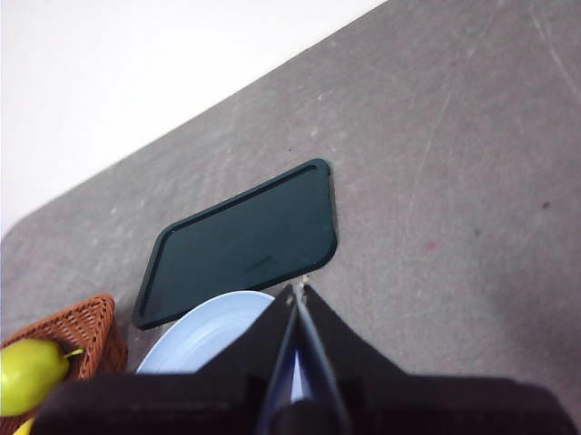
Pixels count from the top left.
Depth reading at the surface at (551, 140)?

Somewhere near 0.346 m.

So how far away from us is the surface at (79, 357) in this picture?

I'd estimate 0.483 m.

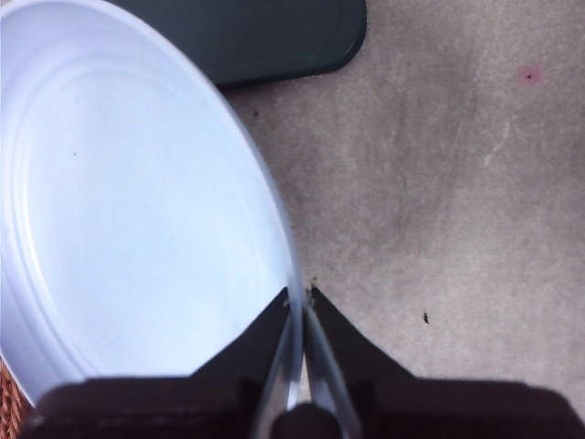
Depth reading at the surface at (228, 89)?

Somewhere near 0.286 m.

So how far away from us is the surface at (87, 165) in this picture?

I'd estimate 0.181 m.

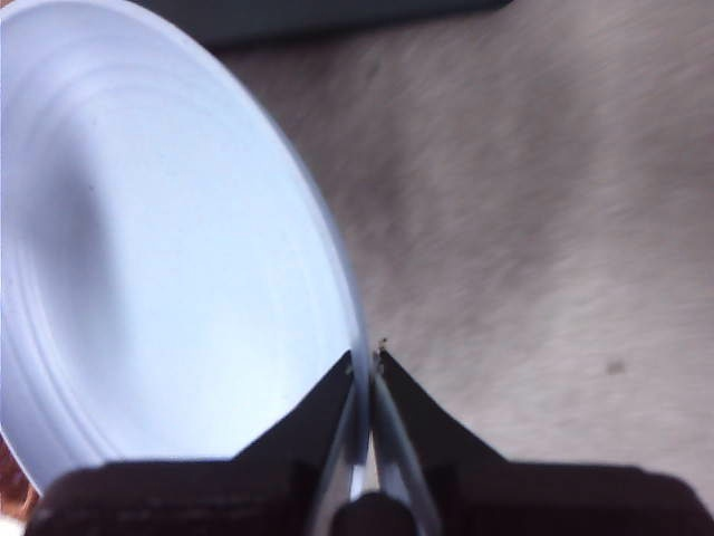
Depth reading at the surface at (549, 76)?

Somewhere near 0.204 m.

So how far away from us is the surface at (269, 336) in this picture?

I'd estimate 0.163 m.

